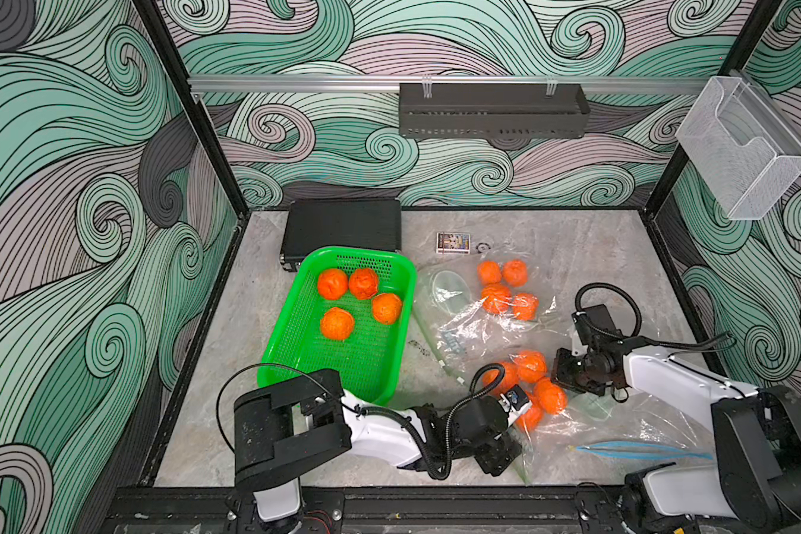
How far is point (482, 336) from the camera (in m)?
0.949
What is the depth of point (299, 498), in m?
0.619
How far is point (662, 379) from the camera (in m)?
0.571
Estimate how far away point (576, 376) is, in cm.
79.4
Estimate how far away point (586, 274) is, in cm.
109.2
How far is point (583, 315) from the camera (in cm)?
74.6
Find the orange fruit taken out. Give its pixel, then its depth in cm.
(332, 283), 98.7 cm
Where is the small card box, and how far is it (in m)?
(447, 243), 1.135 m
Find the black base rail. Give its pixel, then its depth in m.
(321, 510), 0.742 m
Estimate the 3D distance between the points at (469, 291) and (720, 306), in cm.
57.9
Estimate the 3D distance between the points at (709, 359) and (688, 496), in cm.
51.1
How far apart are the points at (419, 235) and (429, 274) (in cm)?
17.0
